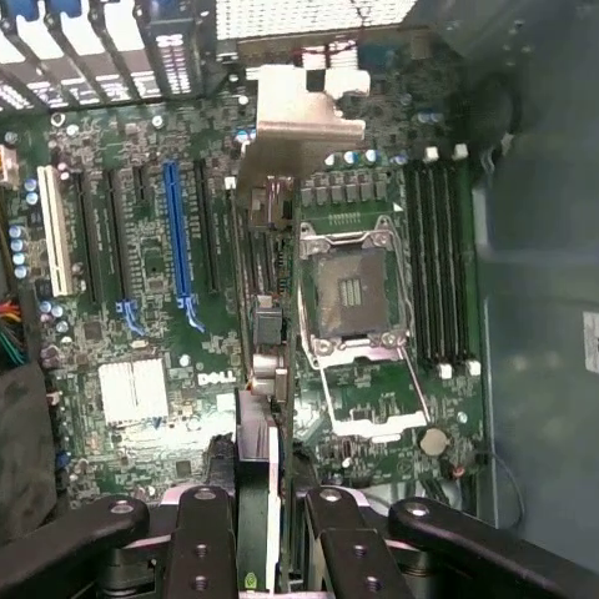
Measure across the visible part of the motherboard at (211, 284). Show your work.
True size: about 30.2 cm
Opposite edges: (39, 305), (473, 253)
Apparent size = sqrt((473 - 39)^2 + (305 - 253)^2) = 437 px
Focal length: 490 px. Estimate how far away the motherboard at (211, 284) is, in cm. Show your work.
Distance = focal length * true size / apparent size = 490 * 30.2 / 437 = 33.9 cm
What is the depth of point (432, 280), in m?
0.343
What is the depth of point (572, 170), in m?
0.238
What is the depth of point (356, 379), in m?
0.349
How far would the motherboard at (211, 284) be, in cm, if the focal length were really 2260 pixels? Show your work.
Distance = focal length * true size / apparent size = 2260 * 30.2 / 437 = 156.2 cm
